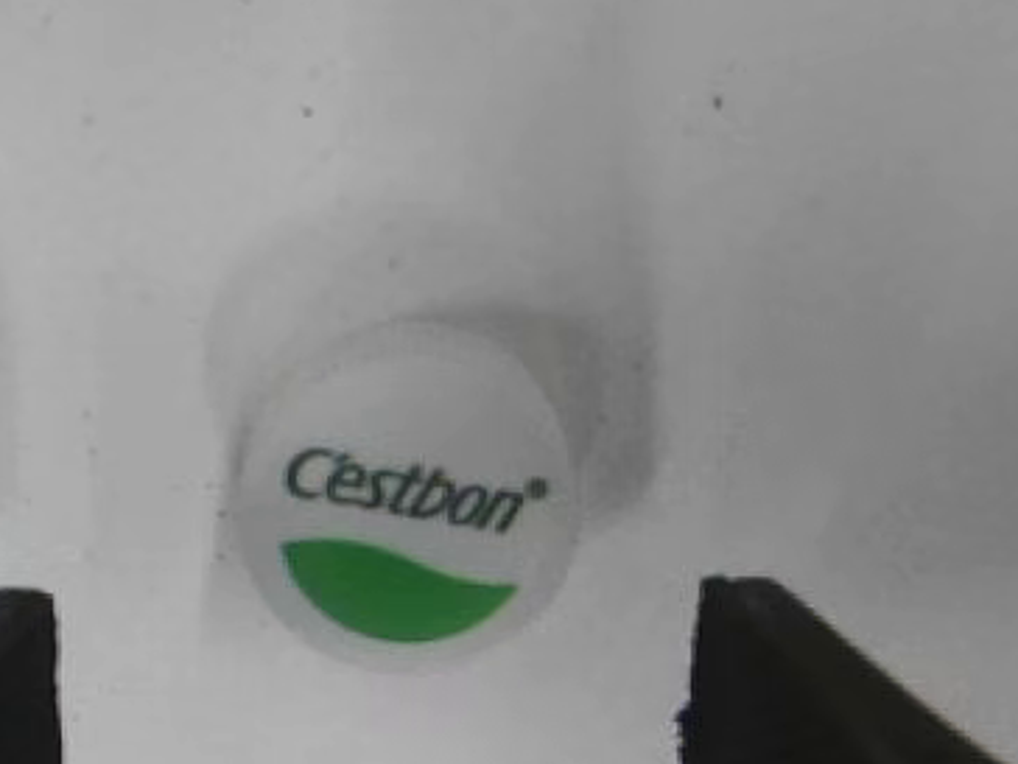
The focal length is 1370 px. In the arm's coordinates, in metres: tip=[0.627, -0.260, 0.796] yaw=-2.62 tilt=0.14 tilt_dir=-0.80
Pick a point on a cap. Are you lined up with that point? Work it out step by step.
Cap: at (392, 488)
Going straight down, the gripper lands at: (382, 689)
Gap right in the picture ≈ 0.001 m
Gap up in the picture ≈ 0.020 m
Picture right, in the arm's axes = (cos(yaw), sin(yaw)) = (cos(-2.62), sin(-2.62)) = (-0.867, -0.498)
Picture up, in the arm's axes = (-sin(yaw), cos(yaw)) = (0.498, -0.867)
Move = gap right × picture right + gap up × picture up = 0.001 × (-0.867, -0.498) + 0.020 × (0.498, -0.867) = (0.009, -0.018) m
Target = tip + move = (0.627, -0.260) + (0.009, -0.018) = (0.636, -0.278) m
Length of the move = √(0.009² + (-0.018)²) = 0.02012 m
Lined up (within 0.02 m)? 0.02012 ≥ 0.02, so no
